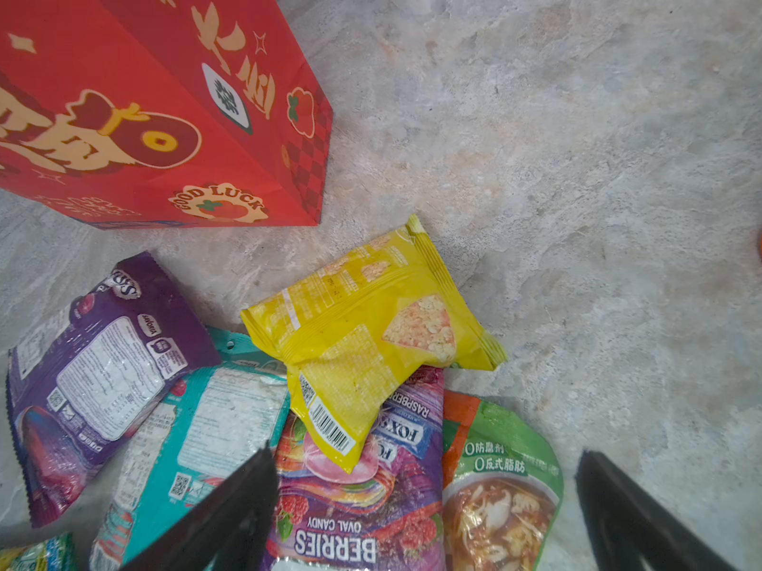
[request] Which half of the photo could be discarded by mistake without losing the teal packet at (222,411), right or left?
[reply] Right.
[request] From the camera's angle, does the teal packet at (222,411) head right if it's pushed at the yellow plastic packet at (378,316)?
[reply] Yes.
